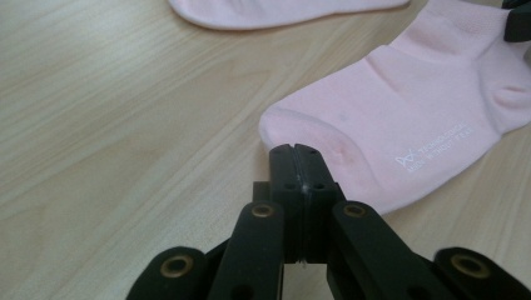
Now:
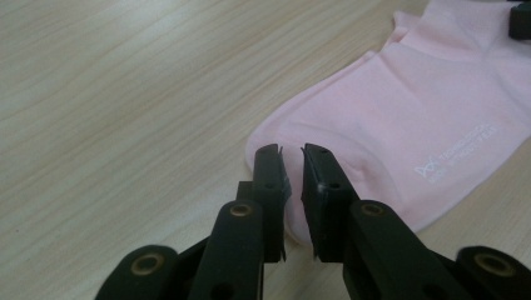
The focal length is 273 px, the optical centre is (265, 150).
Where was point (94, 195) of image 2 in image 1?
[22, 127]
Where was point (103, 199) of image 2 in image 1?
[30, 129]
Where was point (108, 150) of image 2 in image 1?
[37, 92]
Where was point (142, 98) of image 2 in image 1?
[72, 52]
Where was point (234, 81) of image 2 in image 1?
[157, 39]
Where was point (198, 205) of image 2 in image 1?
[120, 130]
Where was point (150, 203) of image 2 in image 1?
[76, 130]
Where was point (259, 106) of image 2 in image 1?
[178, 57]
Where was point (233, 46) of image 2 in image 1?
[157, 14]
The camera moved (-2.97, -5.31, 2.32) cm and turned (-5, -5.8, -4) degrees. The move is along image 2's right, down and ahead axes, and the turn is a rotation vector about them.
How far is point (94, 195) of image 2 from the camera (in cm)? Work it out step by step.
Match in image 1: (22, 127)
Lens distortion: small
With the camera's turn undone = (22, 127) rotated by (5, 5.8, 4) degrees = (68, 91)
Parallax in y = 91 - 195 = -104 px
Pixels from centre = 91 - 150 = -59 px
Depth = (focal length × move down - pixels from centre × move ahead) / parallax = (273 × (-5.31) - (-59) × 2.32) / (-104) = (-1449.63 - (-136.88)) / (-104) = -1312.75 / (-104) = 12.6 cm
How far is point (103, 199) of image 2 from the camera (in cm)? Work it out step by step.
Match in image 1: (30, 129)
Lens distortion: small
With the camera's turn undone = (30, 129) rotated by (5, 5.8, 4) degrees = (75, 93)
Parallax in y = 93 - 199 = -106 px
Pixels from centre = 93 - 150 = -57 px
Depth = (focal length × move down - pixels from centre × move ahead) / parallax = (273 × (-5.31) - (-57) × 2.32) / (-106) = (-1449.63 - (-132.24)) / (-106) = -1317.39 / (-106) = 12.4 cm
